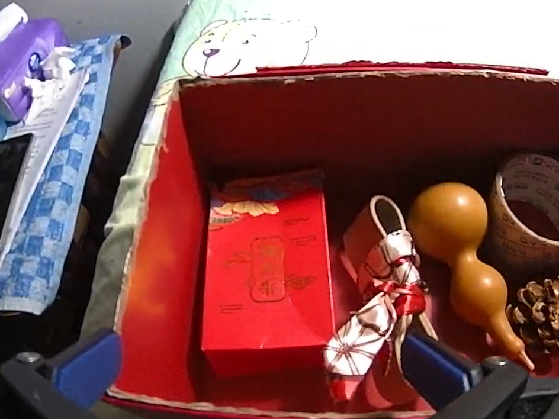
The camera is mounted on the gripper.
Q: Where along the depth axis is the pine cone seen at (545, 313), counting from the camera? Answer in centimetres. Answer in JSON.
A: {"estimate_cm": 23.6}
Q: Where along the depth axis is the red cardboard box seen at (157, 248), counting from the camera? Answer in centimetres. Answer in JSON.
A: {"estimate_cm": 22.0}
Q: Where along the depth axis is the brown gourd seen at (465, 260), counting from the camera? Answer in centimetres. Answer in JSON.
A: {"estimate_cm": 27.0}
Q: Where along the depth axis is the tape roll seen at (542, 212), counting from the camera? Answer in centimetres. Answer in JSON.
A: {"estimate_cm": 31.3}
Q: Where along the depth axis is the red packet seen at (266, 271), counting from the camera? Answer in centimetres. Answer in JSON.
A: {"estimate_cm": 27.4}
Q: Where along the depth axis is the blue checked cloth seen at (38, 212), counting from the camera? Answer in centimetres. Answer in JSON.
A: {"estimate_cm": 40.8}
